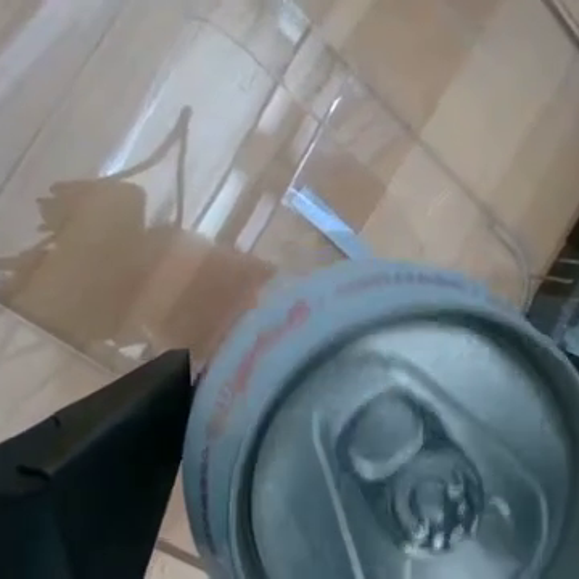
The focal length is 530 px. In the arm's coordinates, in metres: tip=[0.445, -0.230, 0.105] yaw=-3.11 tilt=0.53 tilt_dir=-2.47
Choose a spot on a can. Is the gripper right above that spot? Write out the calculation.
Can: pixel (396, 441)
Spot straight below the gripper: (355, 379)
Offset right in the image ~ -0.011 m (as if seen from straight overhead; perspective puts the point's pixel right of the landing spot)
Offset up in the image ~ -0.002 m
Image right, in the arm's axes = (cos(yaw), sin(yaw)) = (cos(-3.11), sin(-3.11)) = (-1.000, -0.032)
Image up, in the arm's axes = (-sin(yaw), cos(yaw)) = (0.032, -1.000)
Move = offset right * image right + offset up * image up = -0.011 * (-1.000, -0.032) + (-0.002) * (0.032, -1.000) = (0.011, 0.002) m
Goal = tip + move = (0.445, -0.230) + (0.011, 0.002) = (0.456, -0.228) m
Distance to move = sqrt(0.011**2 + 0.002**2) = 0.011 m
Lined up (within 0.02 m)? 0.011 < 0.02, so yes
